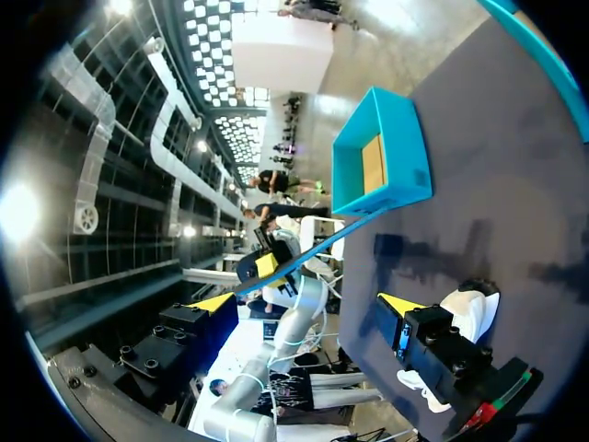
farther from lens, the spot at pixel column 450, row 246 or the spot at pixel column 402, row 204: The spot at pixel column 402, row 204.
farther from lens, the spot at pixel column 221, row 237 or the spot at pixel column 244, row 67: The spot at pixel column 221, row 237.
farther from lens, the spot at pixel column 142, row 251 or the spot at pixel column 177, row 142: The spot at pixel column 177, row 142.
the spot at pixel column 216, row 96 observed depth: 535 cm.
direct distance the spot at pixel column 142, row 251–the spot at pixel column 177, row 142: 357 cm.
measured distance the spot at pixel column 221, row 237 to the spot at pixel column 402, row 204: 751 cm.
